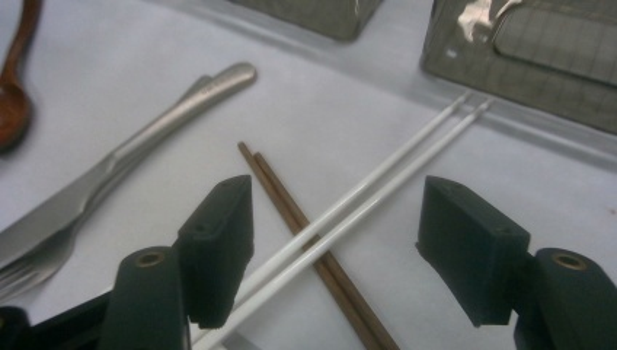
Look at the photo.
1. Depth comparison between the point at 365,73 and the point at 361,254: which is farther? Format: JSON
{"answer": "point at 365,73"}
2. What's the as-the-crow-flies distance from the point at 300,225 to the point at 41,253? Use meters. Format: JSON
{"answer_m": 0.147}
3. At what distance from the camera does the point at 141,193 appear? Use meters. Format: JSON
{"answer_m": 0.194}
4. Would the point at 41,253 be more than 0.3 metres from the camera in this shot? Format: JSON
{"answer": false}
5. Which is closer to the camera if you compare the point at 456,289 and the point at 179,215? Format: JSON
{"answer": "point at 456,289"}
6. how far away is the point at 300,225 from the camera in this shot
Use meters. Format: JSON
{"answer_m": 0.172}
7. In the actual world, the point at 361,254 is how far from the point at 456,289? Use meters. Format: JSON
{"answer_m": 0.083}
